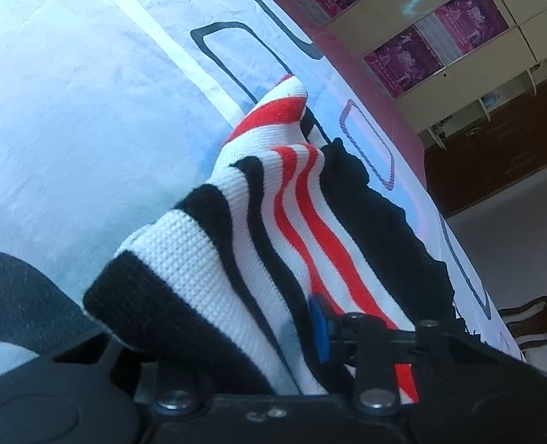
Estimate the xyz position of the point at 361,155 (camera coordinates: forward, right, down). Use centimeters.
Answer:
(35.6, 9.5, -7.2)

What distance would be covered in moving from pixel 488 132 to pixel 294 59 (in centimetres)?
306.7

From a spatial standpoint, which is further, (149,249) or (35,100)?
(35,100)

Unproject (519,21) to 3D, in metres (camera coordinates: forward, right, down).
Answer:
(1.603, 1.704, -1.397)

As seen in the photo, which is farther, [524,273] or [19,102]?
[524,273]

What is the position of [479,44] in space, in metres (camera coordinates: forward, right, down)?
(1.846, 1.441, -1.246)

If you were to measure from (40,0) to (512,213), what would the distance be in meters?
3.58

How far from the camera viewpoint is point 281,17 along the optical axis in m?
0.39

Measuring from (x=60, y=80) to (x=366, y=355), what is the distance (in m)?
0.16

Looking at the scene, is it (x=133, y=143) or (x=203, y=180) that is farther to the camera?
(x=203, y=180)

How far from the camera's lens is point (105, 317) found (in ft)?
0.22

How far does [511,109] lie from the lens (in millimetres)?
2407

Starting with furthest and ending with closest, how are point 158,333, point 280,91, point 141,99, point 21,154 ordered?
point 280,91, point 141,99, point 21,154, point 158,333

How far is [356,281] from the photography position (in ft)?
0.66

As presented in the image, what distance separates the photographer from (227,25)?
0.874 feet

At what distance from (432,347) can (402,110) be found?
2.60 meters

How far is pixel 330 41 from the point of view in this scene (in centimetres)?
151.3

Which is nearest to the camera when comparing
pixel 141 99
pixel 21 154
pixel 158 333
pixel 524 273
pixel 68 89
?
pixel 158 333

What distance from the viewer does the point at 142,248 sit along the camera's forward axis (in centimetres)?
7.5

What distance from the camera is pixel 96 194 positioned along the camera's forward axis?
0.12 meters

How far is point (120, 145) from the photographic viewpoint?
0.461 feet

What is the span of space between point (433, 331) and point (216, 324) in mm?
62

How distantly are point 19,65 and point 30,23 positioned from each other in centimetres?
3.4
